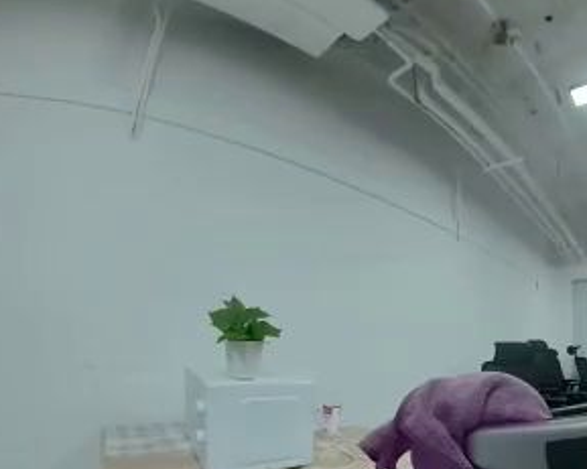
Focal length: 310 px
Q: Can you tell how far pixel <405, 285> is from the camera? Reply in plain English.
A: From the look of it, pixel <405, 285> is 2.15 metres from the camera.
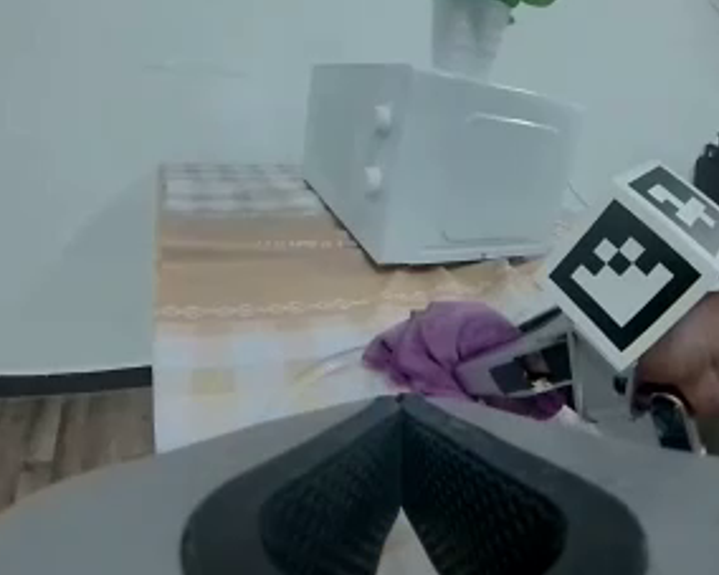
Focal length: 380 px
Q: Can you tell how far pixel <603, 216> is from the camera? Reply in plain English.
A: From the look of it, pixel <603, 216> is 0.15 metres from the camera.
